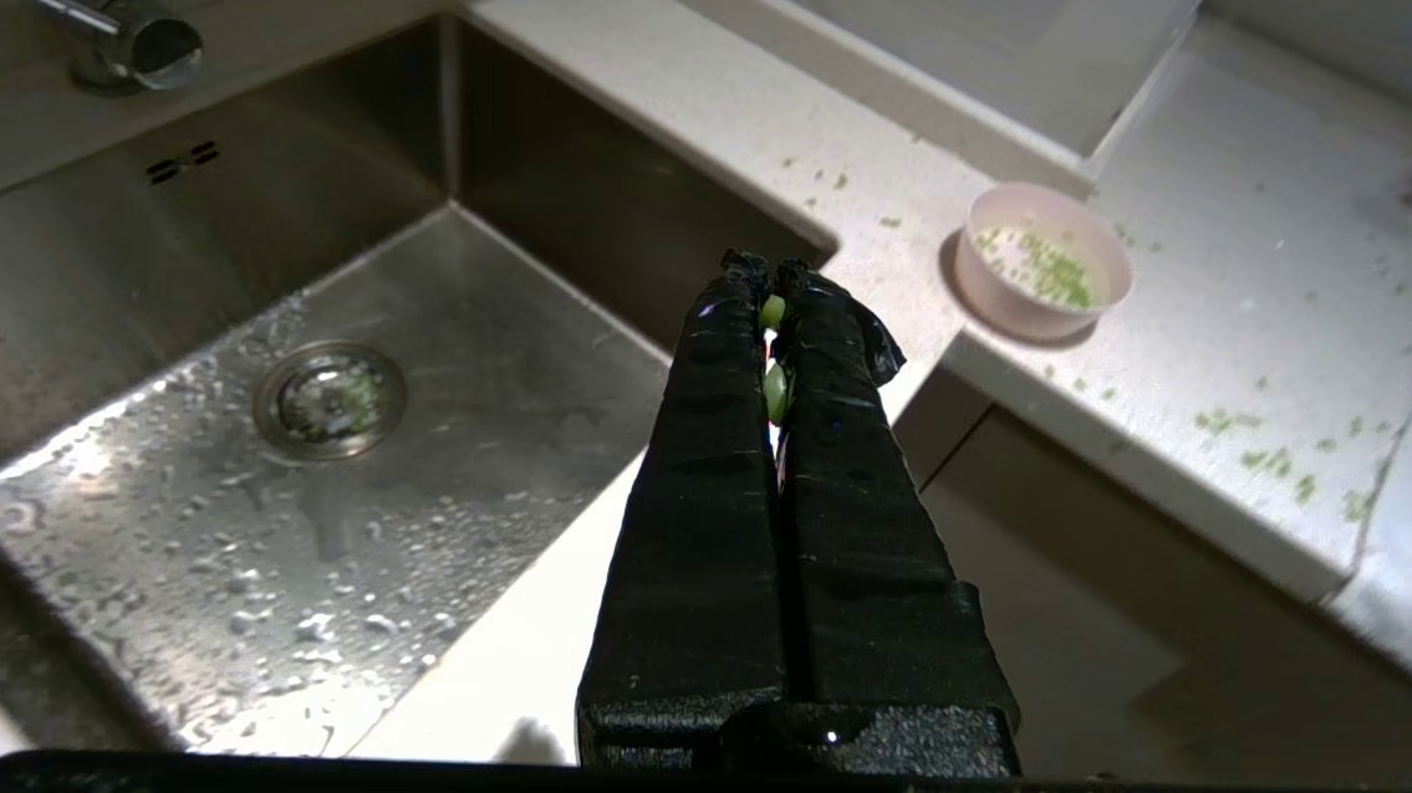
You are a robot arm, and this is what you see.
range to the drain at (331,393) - 27in
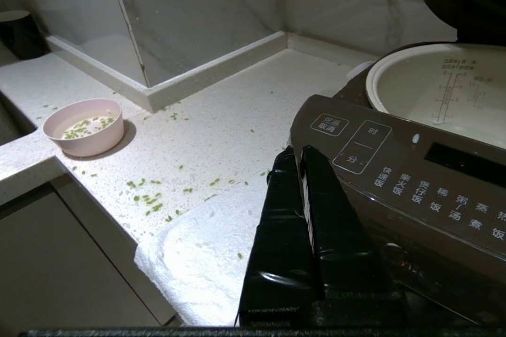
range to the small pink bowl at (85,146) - 19in
